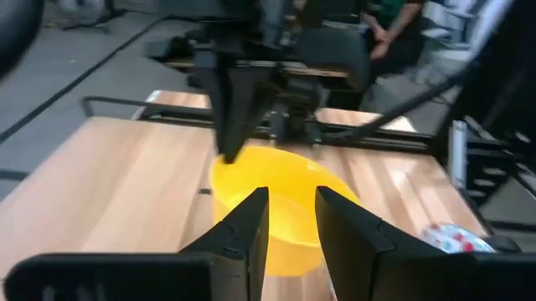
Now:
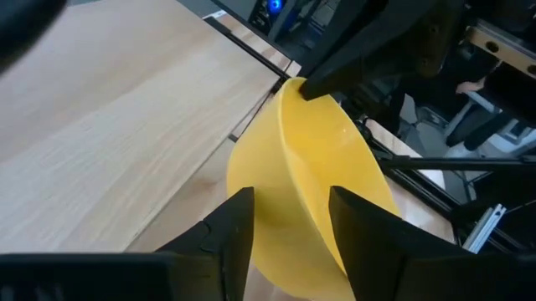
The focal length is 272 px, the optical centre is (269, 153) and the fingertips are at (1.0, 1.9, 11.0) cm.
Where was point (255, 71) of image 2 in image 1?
[195, 135]
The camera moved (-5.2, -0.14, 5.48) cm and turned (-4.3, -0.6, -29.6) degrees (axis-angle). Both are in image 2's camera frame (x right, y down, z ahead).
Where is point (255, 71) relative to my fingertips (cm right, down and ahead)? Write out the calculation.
Same point in image 1: (195, 135)
Lens distortion: small
With the camera's turn undone = (195, 135) rotated by (4.3, 0.6, 29.6) degrees = (221, 81)
Parallax in x = 221 - 255 = -34 px
Pixels from centre = 221 - 269 = -48 px
Depth = (focal length · move right - pixels from centre · move ahead) / parallax = (272 · (-5.2) - (-48) · 5.48) / (-34) = (-1414.4 - (-263.04)) / (-34) = -1151.36 / (-34) = 33.9 cm
Right of the camera ≈ -1.9 cm
Down from the camera ≈ -10.2 cm
From the fingertips = (right, down, depth) - fingertips = (-1.9, -10.2, 33.9) - (1.0, 1.9, 11.0) = (-2.9, -12.1, 22.9) cm
Between the fingers? no
